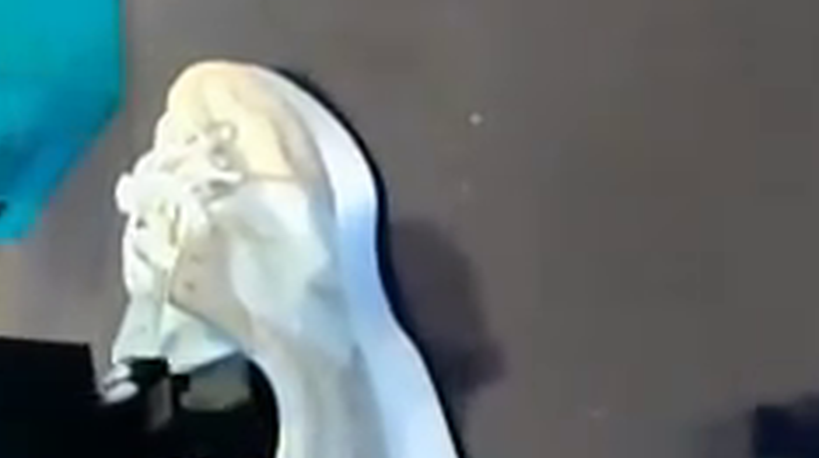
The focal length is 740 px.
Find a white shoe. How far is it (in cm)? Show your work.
Pixel: (250, 239)
Opposite edges: (118, 353), (379, 273)
Size in the image = sqrt((379 - 118)^2 + (353 - 273)^2) = 273 px
Real size ≈ 13.0 cm
Depth = focal length * real size / size in the image = 740 * 13.0 / 273 = 35.2 cm
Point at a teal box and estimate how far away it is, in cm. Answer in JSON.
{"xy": [22, 1], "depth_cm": 54.3}
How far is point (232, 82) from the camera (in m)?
0.376
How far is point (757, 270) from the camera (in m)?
0.230
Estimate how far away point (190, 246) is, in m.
0.311
